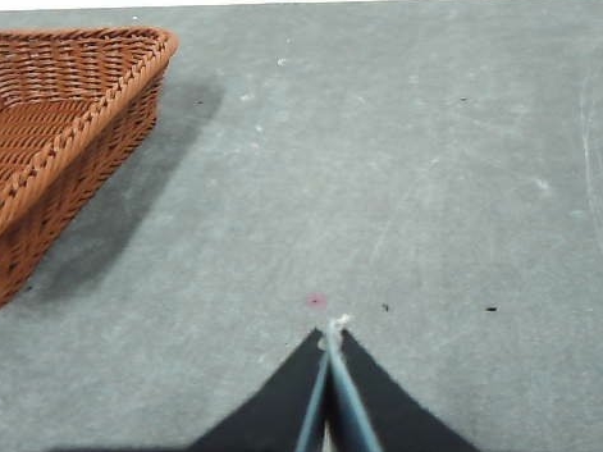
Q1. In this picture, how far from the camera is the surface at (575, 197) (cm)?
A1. The surface at (575, 197) sits about 34.9 centimetres away.

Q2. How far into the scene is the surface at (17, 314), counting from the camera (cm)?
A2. About 31.0 centimetres from the camera.

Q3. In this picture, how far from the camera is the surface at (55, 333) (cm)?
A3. 29.7 centimetres, roughly.

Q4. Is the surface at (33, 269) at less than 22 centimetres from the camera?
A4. No

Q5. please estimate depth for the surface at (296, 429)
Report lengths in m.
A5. I'd say 0.084 metres.

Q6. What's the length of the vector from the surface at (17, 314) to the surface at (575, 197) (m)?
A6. Best guess: 0.325 metres.

